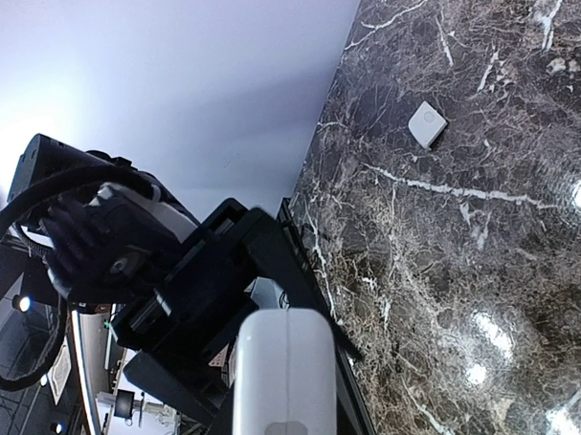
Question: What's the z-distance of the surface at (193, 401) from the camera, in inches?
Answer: It's 5.1 in away.

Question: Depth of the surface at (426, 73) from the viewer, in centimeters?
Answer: Roughly 30.9 cm.

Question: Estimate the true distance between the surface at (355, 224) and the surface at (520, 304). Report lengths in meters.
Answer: approx 0.248 m

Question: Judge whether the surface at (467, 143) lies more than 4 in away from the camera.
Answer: yes

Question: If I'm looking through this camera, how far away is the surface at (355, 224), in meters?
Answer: Depth: 0.399 m.

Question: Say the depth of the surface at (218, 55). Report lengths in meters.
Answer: The depth is 0.592 m.

